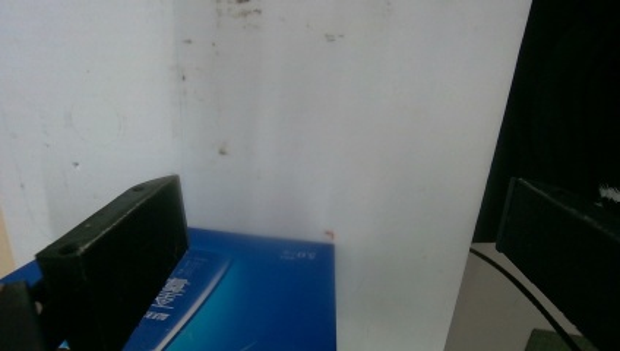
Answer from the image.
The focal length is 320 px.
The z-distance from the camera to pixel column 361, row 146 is 0.30 m.
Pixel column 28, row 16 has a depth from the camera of 0.28 m.
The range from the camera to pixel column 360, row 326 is 0.36 m.
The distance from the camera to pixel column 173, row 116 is 0.30 m.
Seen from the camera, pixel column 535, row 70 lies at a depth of 0.29 m.
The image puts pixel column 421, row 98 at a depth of 0.28 m.
